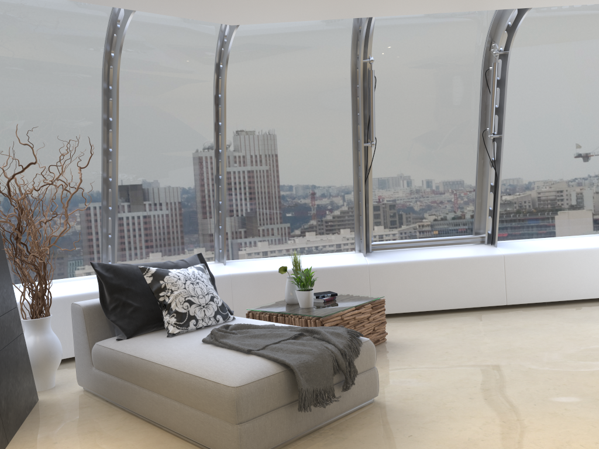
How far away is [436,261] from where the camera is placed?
5.84m

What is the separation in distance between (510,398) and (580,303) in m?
3.25

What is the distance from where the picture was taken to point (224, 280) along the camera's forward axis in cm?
572

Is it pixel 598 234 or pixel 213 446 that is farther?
pixel 598 234

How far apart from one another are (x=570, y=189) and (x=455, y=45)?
89.0 inches

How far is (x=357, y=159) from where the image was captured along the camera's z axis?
5.94 meters

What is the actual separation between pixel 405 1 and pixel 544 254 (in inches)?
131

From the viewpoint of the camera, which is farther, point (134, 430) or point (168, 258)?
point (168, 258)

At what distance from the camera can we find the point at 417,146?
19.6ft

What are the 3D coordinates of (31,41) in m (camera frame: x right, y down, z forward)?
(-2.34, -1.60, 4.53)

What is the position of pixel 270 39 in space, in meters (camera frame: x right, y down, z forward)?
(-0.30, -1.92, 5.38)

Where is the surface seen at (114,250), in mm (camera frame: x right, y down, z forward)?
(-1870, 263, 5240)

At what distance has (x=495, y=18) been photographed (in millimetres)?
5335

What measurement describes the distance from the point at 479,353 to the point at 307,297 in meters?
1.50

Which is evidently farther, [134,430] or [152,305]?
[152,305]

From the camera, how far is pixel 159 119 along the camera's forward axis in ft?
17.7

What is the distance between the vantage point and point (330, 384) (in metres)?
2.94

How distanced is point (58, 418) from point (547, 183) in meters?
5.61

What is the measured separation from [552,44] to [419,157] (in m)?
1.84

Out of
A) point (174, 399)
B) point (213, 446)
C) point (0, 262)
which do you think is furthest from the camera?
point (0, 262)

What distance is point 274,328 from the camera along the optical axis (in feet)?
11.4

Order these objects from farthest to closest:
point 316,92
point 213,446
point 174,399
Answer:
1. point 316,92
2. point 174,399
3. point 213,446

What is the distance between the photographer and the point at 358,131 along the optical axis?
5800 millimetres
